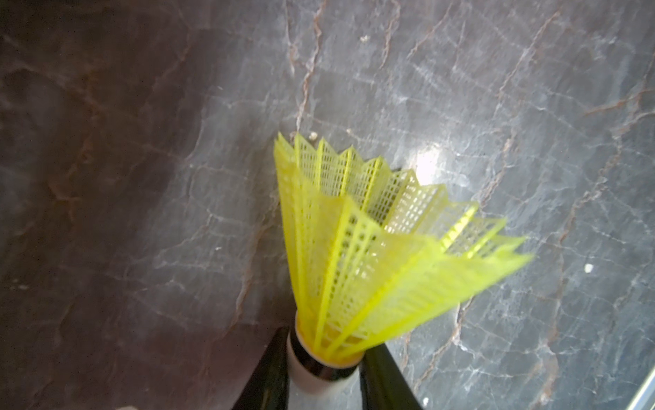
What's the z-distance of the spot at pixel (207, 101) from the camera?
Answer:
82 millimetres.
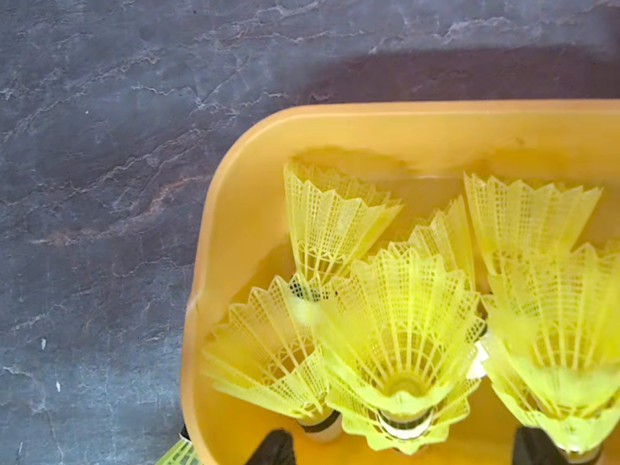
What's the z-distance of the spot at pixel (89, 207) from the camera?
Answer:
344 millimetres.
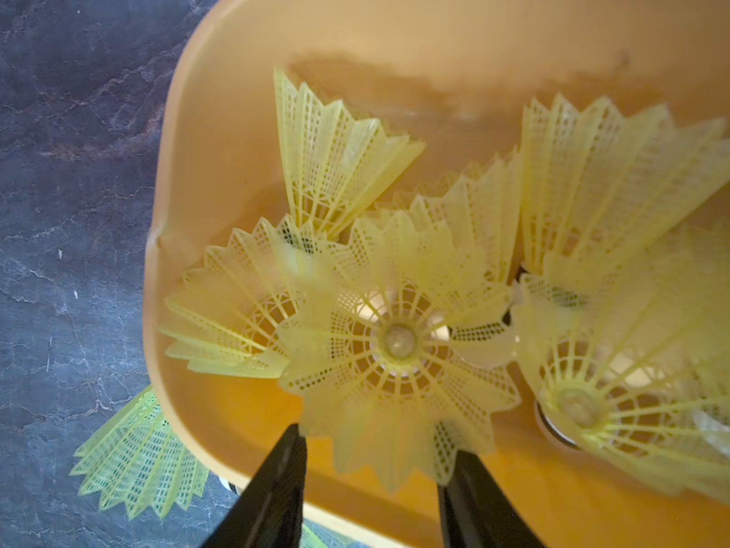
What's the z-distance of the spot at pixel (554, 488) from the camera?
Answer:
123 millimetres.
